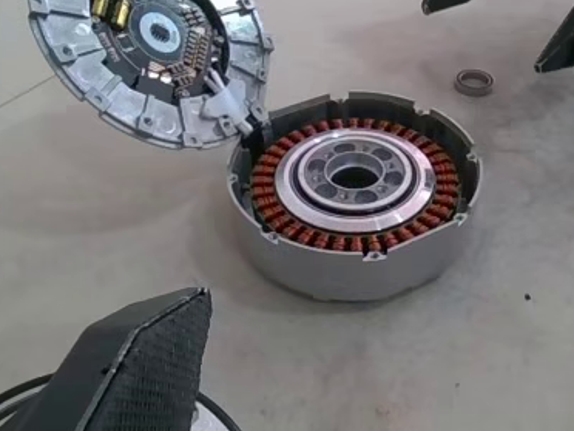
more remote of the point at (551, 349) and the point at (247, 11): The point at (247, 11).
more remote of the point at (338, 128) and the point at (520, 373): The point at (338, 128).
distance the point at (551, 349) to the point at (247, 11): 17.6 centimetres.
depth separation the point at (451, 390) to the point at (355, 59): 14.3 centimetres.
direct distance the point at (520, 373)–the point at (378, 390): 4.7 centimetres.
